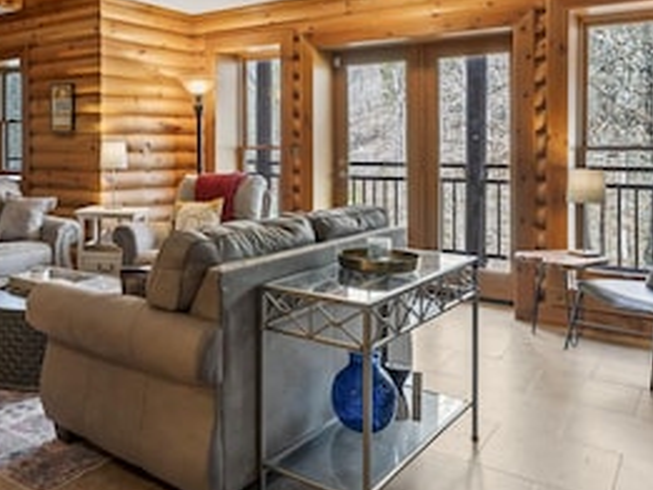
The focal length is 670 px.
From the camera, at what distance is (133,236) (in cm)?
469

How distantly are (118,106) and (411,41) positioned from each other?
2596 mm

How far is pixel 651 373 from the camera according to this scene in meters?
4.08

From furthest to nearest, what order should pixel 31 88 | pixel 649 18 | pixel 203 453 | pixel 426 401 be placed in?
pixel 31 88 → pixel 649 18 → pixel 426 401 → pixel 203 453

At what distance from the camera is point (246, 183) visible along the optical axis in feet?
17.9

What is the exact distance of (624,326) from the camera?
16.1ft

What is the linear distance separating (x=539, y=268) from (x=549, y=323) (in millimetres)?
381

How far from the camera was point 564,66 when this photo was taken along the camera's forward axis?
16.2 feet

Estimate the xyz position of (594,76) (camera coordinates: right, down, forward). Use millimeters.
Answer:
(1870, -1263, 5114)

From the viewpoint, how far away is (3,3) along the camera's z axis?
5512 mm

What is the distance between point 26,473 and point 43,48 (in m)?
4.40

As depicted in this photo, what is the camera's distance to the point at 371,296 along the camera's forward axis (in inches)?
89.9

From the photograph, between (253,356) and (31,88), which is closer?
(253,356)

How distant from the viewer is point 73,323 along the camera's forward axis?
2588 mm

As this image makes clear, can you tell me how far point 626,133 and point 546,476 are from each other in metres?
2.99

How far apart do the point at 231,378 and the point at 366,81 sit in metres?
4.23

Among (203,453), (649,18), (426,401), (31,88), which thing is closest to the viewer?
(203,453)

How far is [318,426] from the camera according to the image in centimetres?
288

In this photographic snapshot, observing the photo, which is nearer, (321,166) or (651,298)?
(651,298)

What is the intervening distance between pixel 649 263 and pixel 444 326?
4.98 feet

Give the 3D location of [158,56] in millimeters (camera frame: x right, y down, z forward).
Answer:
(-1621, -1823, 6032)

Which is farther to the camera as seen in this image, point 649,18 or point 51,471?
point 649,18

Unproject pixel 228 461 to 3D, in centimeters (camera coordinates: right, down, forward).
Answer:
(-36, 72, 238)
